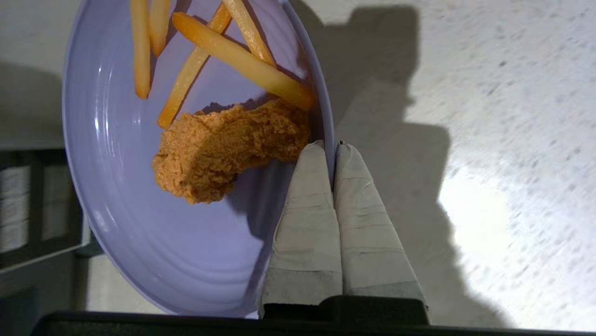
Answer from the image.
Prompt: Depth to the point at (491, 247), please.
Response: Around 19.0 cm.

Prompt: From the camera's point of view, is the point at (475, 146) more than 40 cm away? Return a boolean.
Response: False

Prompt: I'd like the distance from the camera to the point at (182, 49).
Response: Around 17.8 cm.

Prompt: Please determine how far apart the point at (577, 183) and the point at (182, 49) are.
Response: Around 24.4 cm.

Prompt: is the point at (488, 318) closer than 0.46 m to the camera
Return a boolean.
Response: True

